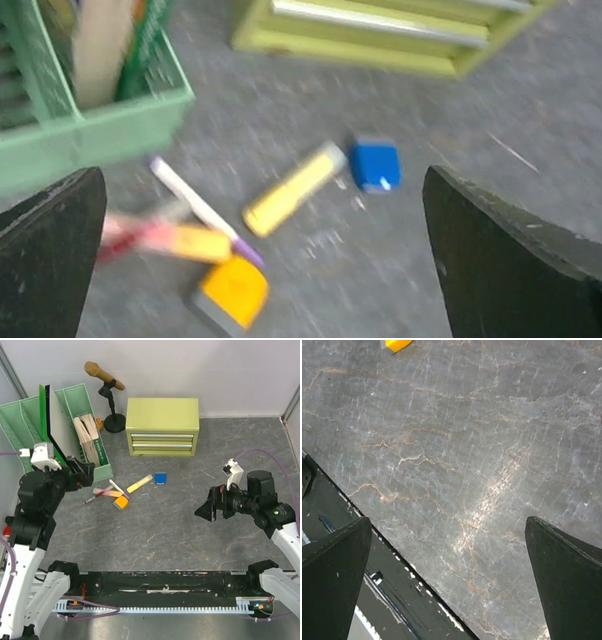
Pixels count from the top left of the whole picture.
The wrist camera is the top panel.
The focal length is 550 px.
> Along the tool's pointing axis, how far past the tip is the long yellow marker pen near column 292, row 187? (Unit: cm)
16.9 centimeters
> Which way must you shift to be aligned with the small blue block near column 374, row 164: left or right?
right
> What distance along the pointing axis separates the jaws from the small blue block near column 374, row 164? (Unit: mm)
204 millimeters
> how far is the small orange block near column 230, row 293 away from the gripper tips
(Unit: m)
0.283 meters
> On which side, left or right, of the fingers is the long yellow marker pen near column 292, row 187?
right
